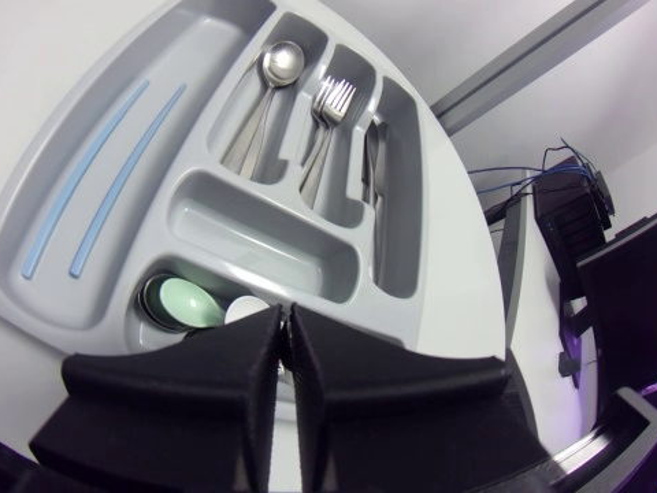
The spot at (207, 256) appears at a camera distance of 0.151 m.
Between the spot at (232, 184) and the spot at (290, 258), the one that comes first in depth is the spot at (232, 184).
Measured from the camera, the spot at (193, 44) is 0.237 m away.
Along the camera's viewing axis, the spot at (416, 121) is 0.326 m out.
